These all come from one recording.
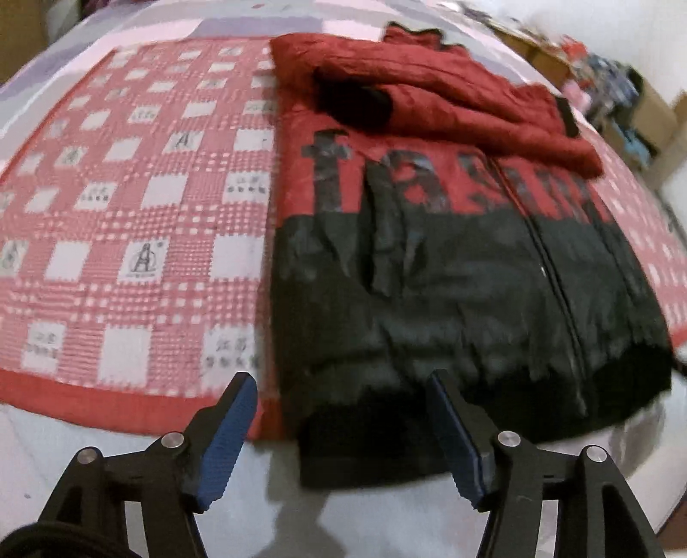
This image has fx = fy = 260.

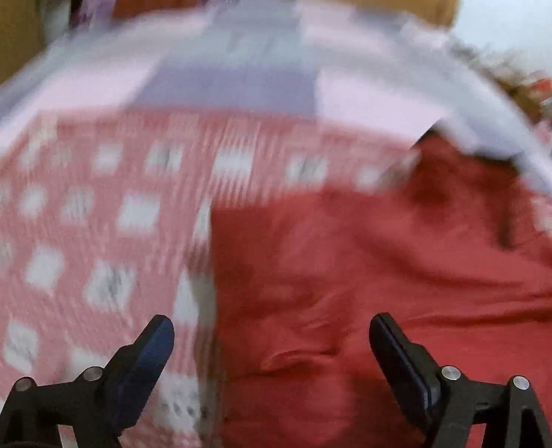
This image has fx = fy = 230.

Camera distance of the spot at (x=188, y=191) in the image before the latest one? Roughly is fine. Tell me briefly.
It's roughly 211 millimetres from the lens.
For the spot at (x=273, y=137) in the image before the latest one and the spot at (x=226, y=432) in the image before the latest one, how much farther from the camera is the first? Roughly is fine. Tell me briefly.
The spot at (x=273, y=137) in the image before the latest one sits 187 millimetres further back.
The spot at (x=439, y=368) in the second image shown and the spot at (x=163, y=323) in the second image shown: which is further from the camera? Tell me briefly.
I'd go with the spot at (x=163, y=323) in the second image shown.
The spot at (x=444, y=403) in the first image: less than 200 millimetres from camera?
Yep
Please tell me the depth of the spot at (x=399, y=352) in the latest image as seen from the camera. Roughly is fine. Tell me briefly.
The camera is 72 millimetres from the spot at (x=399, y=352) in the latest image.
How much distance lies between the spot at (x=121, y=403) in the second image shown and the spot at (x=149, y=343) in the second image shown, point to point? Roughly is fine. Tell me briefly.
Somewhere around 30 millimetres.
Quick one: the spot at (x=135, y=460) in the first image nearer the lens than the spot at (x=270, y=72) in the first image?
Yep
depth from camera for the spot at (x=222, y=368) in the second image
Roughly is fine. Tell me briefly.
About 134 millimetres from the camera.
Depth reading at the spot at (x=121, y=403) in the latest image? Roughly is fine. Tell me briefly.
47 millimetres or so.
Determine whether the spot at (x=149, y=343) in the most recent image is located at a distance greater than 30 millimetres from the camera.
Yep
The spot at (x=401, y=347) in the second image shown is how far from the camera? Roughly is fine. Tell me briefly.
That's 74 millimetres.
